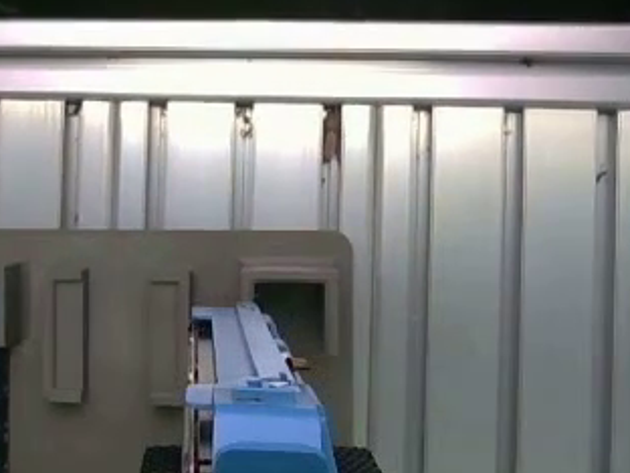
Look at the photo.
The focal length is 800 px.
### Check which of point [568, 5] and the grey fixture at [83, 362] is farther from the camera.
Point [568, 5]

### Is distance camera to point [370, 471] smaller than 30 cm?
Yes

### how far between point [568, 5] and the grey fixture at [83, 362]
Around 105.8 cm

